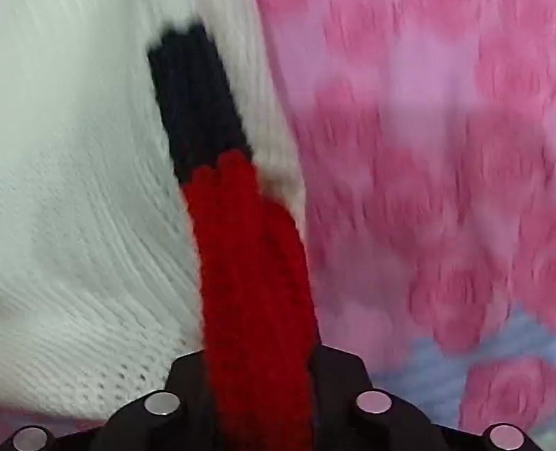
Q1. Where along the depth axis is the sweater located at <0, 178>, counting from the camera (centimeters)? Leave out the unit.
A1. 17.5

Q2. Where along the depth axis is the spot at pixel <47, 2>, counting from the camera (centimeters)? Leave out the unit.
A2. 18.6

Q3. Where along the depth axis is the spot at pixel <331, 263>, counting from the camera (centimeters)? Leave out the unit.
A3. 14.3

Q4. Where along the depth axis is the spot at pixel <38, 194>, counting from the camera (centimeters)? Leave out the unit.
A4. 16.3

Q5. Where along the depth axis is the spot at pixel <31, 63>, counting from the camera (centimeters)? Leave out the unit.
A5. 18.3

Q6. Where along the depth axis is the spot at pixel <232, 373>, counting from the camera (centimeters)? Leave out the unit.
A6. 8.3

